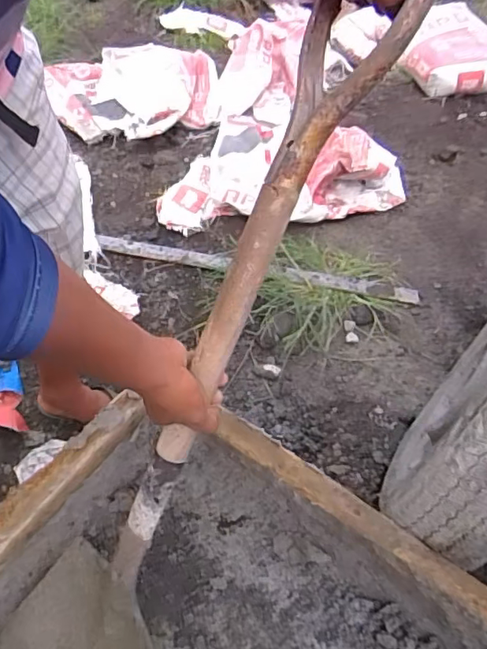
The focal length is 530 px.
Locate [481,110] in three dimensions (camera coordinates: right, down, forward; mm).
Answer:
(764, -715, 1926)

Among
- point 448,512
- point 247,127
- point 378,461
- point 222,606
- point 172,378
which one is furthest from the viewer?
point 247,127

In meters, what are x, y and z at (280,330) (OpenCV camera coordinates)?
(0.071, 0.014, 1.240)

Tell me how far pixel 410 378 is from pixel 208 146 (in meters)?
0.946

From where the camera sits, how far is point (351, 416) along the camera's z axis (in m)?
1.169

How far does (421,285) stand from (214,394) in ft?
3.185

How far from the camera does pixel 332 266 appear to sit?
55.39 inches

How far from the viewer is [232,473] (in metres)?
0.878

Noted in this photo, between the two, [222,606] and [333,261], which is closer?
[222,606]

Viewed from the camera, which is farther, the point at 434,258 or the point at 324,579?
the point at 434,258

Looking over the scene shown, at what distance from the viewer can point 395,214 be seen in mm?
1593

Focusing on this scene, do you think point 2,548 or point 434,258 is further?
point 434,258

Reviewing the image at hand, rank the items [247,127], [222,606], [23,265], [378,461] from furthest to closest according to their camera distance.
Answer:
[247,127] → [378,461] → [222,606] → [23,265]

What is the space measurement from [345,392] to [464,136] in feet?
3.603

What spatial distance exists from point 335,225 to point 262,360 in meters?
0.520

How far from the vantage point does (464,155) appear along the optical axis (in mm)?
1789

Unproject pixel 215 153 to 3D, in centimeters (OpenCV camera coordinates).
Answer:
(-9.4, -49.0, 152.8)

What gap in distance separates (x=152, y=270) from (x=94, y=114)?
2.035 feet

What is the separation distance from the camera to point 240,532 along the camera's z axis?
0.860 m

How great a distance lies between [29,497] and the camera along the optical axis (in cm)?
71.5

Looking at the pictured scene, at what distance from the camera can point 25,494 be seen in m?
0.718

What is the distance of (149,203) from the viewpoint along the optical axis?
4.851 feet

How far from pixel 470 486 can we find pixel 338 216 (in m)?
0.973
